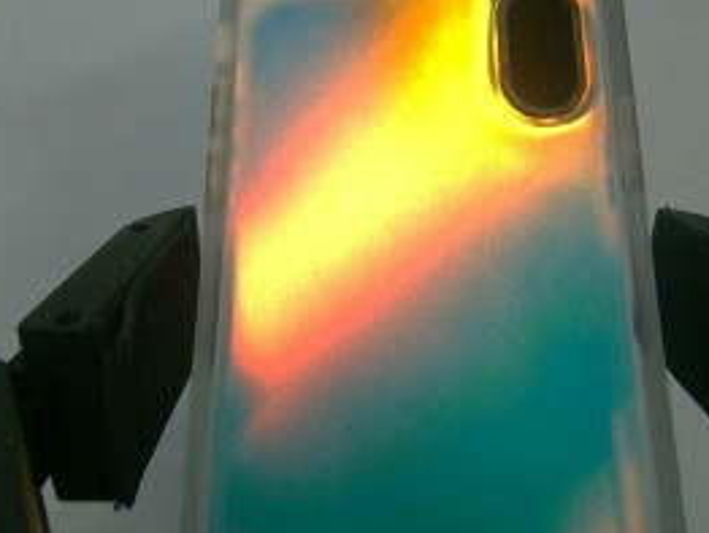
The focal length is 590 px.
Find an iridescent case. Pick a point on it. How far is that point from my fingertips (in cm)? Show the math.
Where the fingertips would meet: at (415, 246), depth ≈ 11.2 cm
Iridescent case: at (431, 418), depth ≈ 8.2 cm
Ahead = object depth - fingertip depth = 8.2 - 11.2 = -3.0 cm
Right of the fingertips ≈ 0.0 cm
Down from the fingertips ≈ 2.3 cm
Total distance = √(ahead² + right² + down²) = √((-3.0)² + 0.0² + 2.3²) = 3.8 cm
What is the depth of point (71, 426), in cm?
6.8
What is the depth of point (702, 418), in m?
0.171
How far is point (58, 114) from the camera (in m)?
0.173
